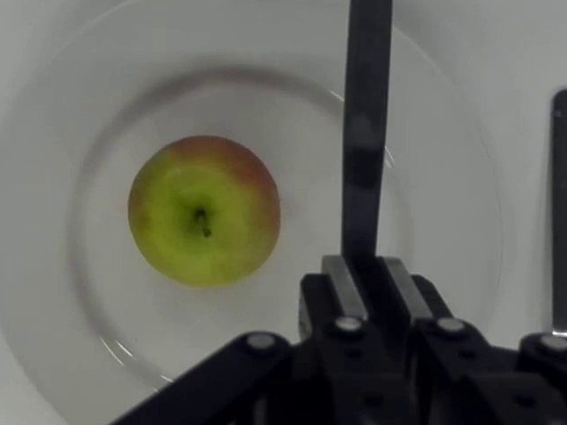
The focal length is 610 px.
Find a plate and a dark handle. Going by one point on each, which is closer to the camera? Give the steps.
Plate: pixel (38, 216), depth ≈ 31.1 cm
Dark handle: pixel (366, 73), depth ≈ 16.3 cm
Compare the depths: 16.3 < 31.1
Answer: dark handle
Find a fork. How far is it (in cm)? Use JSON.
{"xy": [566, 207], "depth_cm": 30.4}
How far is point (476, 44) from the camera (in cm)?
30.3
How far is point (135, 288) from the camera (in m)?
0.323
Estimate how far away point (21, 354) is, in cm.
31.6
